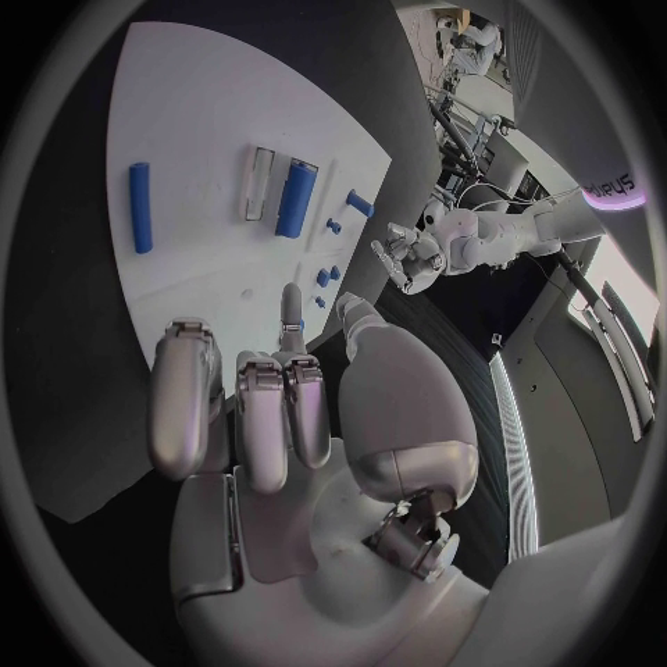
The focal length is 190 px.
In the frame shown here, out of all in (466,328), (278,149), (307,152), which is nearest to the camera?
(278,149)

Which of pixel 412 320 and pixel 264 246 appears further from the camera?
pixel 412 320

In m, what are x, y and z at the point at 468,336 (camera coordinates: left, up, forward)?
(-1.811, -0.034, 2.038)

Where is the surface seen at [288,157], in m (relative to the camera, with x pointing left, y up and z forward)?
(0.042, 0.141, 0.152)

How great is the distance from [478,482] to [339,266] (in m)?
1.544

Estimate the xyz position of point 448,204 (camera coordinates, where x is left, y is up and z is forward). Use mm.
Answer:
(-937, 820, 1173)

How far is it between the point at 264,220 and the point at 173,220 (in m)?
0.094

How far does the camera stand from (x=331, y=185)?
21.3 centimetres

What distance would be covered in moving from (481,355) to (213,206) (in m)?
2.852

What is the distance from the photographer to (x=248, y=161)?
0.126 m

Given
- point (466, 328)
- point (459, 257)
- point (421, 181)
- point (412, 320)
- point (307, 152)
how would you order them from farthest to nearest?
point (466, 328), point (412, 320), point (421, 181), point (459, 257), point (307, 152)

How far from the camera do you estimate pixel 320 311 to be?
0.417m

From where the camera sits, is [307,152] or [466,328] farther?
[466,328]

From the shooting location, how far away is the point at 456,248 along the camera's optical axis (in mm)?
321

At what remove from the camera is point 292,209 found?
166mm

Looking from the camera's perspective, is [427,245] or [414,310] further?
[414,310]

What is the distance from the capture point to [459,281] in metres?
1.854

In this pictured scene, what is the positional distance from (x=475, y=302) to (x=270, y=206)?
2515 millimetres

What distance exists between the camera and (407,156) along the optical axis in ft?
1.057

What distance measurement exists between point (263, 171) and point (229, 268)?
87 millimetres

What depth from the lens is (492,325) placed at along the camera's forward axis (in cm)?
187.4

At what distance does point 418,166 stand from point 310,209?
0.388 metres

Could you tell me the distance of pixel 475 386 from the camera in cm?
153.9
